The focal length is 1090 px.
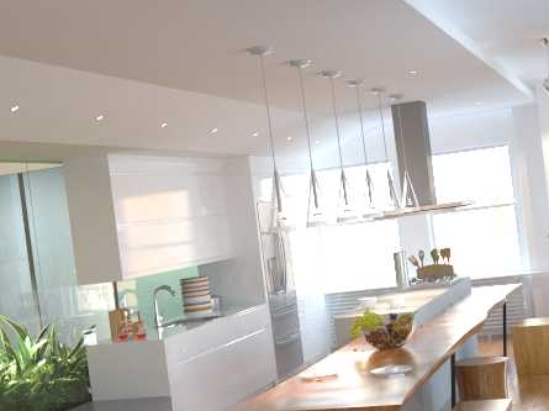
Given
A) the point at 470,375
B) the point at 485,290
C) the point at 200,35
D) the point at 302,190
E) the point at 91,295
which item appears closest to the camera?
the point at 200,35

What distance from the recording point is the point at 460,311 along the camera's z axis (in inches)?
344

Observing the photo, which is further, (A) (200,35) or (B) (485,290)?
(B) (485,290)

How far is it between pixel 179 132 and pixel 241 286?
9.08 ft

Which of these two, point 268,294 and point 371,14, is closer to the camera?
point 371,14

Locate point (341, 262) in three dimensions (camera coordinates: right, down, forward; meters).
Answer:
(0.80, 0.69, 13.19)

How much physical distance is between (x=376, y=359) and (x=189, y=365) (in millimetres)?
2522

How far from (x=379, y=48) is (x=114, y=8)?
8.00 feet

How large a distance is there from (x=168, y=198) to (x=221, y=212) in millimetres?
1253

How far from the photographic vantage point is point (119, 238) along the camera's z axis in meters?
8.39

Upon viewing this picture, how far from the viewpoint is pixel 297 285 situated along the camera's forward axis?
11.7m

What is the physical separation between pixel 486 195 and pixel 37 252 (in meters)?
6.31

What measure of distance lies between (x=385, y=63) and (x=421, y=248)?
19.3 feet

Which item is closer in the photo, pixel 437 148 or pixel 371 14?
pixel 371 14

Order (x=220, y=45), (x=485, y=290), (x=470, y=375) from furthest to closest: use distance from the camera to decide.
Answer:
1. (x=485, y=290)
2. (x=470, y=375)
3. (x=220, y=45)

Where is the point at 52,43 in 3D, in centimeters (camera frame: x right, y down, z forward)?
(-101, -73, 498)

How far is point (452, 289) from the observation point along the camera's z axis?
9.61 m

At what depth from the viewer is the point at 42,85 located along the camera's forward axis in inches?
228

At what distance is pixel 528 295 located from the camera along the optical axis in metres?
12.4

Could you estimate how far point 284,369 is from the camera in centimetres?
1088

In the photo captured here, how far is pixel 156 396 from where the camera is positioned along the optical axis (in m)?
8.30

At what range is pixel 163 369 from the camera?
828 cm

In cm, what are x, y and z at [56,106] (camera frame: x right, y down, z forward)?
(-125, -56, 625)
